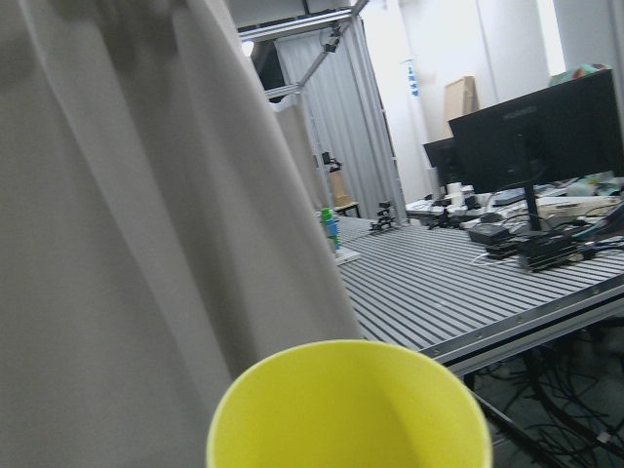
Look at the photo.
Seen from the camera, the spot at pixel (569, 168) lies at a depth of 1.4 m.
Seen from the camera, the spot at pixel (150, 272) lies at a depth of 0.6 m.
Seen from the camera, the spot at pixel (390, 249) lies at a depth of 1.6 m.
